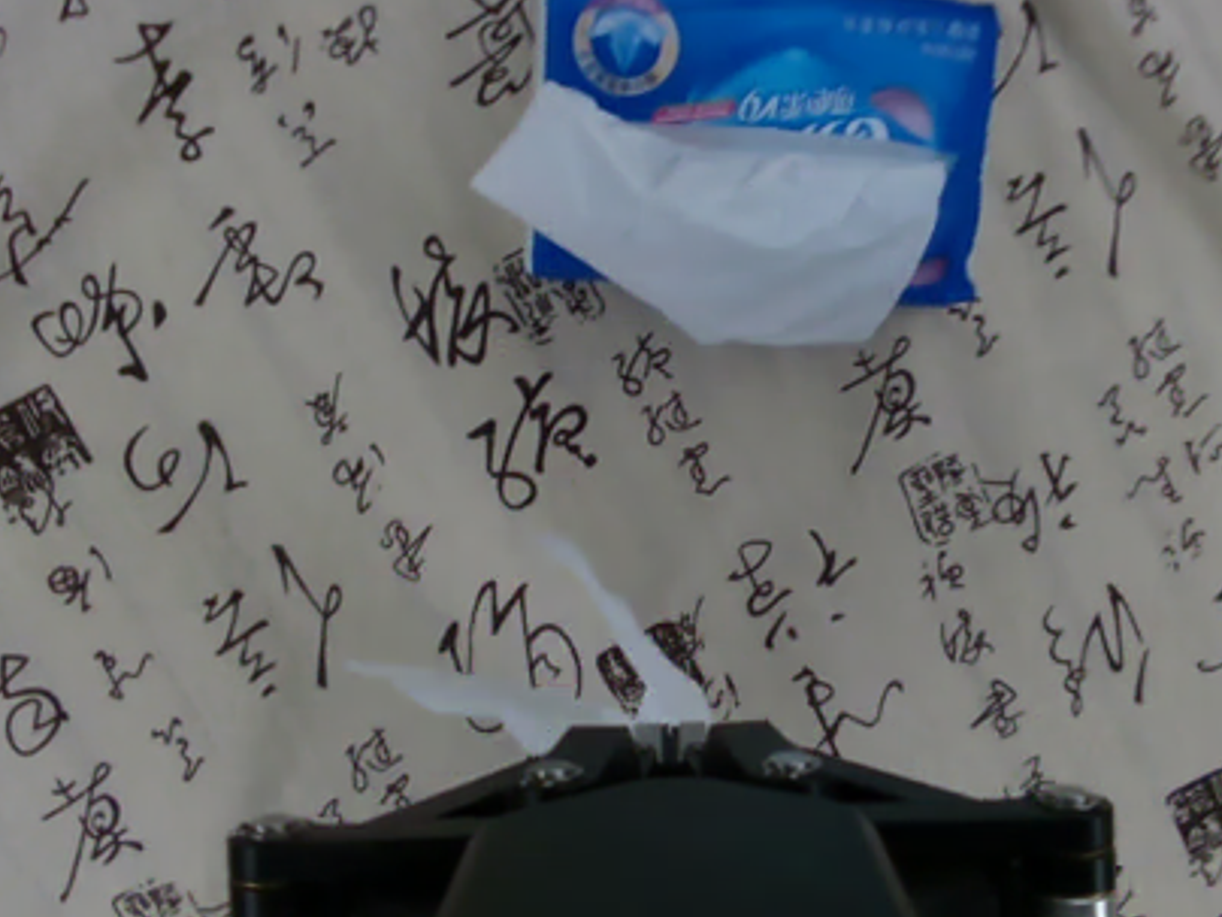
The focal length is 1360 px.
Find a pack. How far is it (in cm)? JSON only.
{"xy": [712, 49], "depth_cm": 39.3}
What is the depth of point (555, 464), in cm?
45.2
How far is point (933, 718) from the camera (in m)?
0.47
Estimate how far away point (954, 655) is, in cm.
47.2
